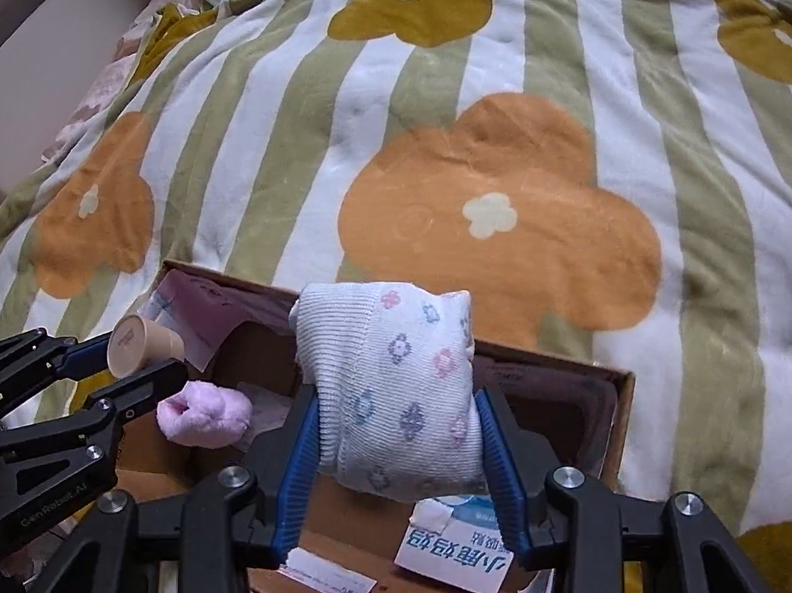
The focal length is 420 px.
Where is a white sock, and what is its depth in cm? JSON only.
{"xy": [387, 350], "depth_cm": 11.4}
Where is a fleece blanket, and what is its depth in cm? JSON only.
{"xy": [675, 172], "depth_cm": 28.8}
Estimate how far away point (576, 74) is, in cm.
37.3
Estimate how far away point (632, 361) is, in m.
0.249
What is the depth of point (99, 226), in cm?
46.3
